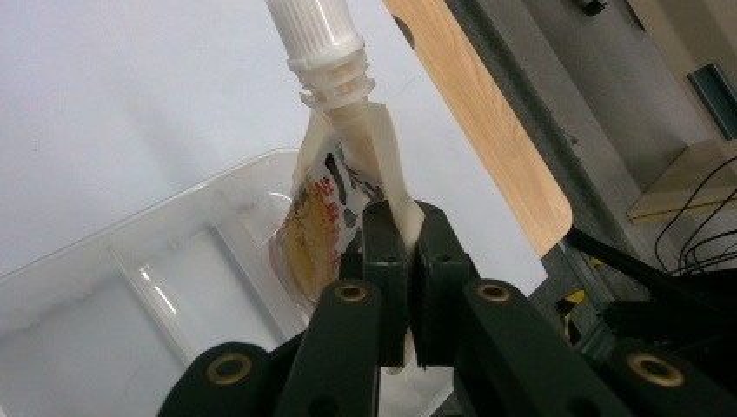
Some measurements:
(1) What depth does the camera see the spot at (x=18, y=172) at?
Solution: Approximately 20.1 cm.
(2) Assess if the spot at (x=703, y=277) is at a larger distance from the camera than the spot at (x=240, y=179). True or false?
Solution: True.
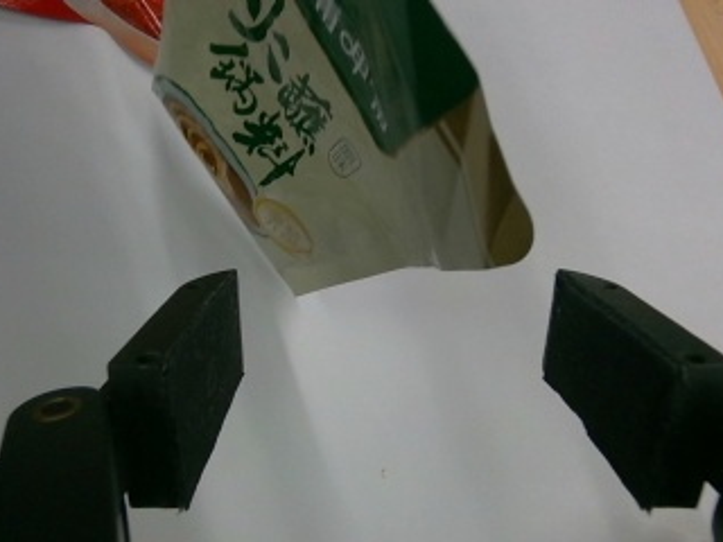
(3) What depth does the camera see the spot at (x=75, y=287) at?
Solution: Approximately 22.8 cm.
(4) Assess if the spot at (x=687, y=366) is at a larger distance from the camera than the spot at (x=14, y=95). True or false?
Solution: False.
